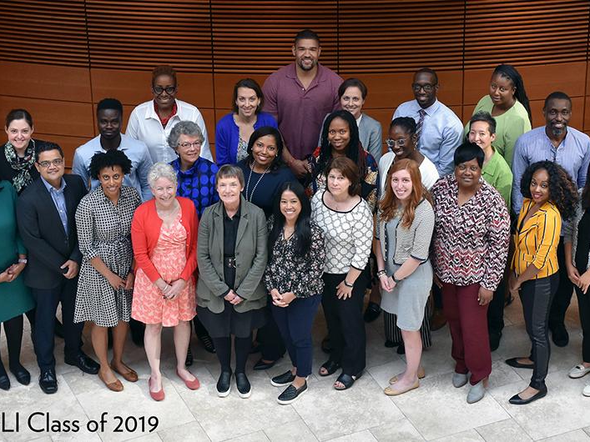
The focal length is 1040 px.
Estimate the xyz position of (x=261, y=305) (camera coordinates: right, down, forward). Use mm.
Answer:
(-213, 540, 6623)

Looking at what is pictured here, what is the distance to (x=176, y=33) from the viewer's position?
9.53 metres

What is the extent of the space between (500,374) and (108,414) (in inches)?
103

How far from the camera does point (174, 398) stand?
6800mm

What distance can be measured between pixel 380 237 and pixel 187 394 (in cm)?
165

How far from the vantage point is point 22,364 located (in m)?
7.19

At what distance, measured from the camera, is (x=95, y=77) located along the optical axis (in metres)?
9.73

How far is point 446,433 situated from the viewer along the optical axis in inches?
251

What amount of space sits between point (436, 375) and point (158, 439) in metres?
1.94

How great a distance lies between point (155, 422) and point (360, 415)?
50.8 inches

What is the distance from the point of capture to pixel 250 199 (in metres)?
6.76

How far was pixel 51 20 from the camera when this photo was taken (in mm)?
9567

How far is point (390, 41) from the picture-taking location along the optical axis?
31.3ft

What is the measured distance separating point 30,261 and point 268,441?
6.17 feet

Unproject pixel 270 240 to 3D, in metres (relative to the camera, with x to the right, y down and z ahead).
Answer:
(-0.15, 0.12, 6.48)

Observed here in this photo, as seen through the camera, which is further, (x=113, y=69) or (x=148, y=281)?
(x=113, y=69)

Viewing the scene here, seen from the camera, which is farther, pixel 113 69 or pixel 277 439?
pixel 113 69

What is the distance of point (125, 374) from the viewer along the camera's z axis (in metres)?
7.00

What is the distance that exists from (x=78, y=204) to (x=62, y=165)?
26 cm

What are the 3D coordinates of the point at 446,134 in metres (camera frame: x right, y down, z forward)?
(1.06, -0.60, 7.26)

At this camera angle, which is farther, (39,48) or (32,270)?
(39,48)
